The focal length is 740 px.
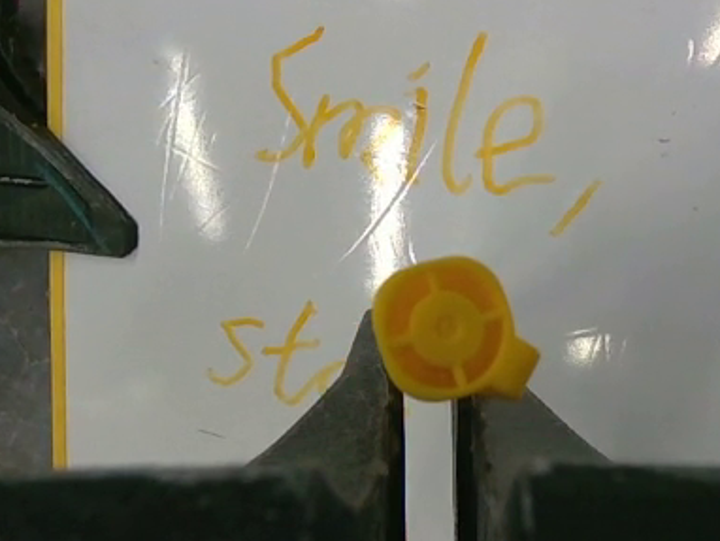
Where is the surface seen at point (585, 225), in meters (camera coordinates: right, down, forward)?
(0.064, -0.013, 0.205)

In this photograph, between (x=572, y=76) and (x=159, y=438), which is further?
(x=159, y=438)

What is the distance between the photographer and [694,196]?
191mm

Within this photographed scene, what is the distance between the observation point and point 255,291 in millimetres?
254

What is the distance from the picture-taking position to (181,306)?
267 millimetres

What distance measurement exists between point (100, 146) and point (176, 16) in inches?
2.14

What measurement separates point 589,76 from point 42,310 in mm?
339

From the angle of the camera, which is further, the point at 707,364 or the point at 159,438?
the point at 159,438

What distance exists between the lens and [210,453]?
27.5cm

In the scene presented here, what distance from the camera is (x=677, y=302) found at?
19.8 centimetres

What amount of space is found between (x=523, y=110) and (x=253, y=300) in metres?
0.111

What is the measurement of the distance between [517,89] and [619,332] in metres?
0.076

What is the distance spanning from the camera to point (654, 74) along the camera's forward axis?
7.45 inches

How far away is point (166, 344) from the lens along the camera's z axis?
0.273m

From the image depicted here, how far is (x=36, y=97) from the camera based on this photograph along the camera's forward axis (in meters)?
0.280

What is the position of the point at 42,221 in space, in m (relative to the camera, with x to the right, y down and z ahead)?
(-0.111, -0.018, 0.272)

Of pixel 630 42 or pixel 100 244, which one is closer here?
pixel 630 42

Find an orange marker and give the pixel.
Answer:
(449,328)
